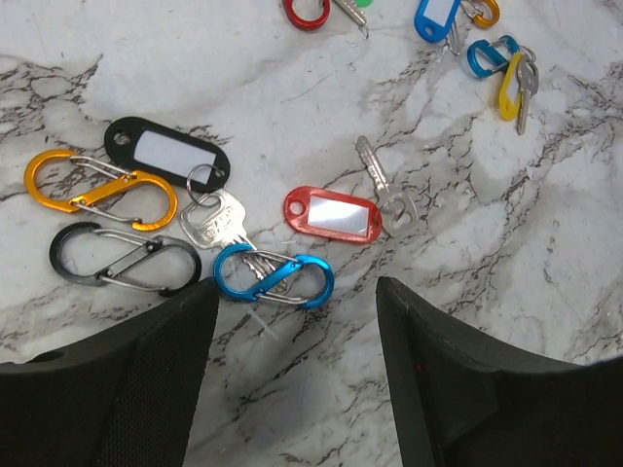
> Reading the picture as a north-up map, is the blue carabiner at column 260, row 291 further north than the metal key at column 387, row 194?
no
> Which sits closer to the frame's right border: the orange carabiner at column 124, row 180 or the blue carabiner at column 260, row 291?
the blue carabiner
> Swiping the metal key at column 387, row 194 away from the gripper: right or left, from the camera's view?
right
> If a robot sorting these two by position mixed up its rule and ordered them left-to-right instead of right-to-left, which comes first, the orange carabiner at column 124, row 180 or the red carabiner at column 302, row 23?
the orange carabiner
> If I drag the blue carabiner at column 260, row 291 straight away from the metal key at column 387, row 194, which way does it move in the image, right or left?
left
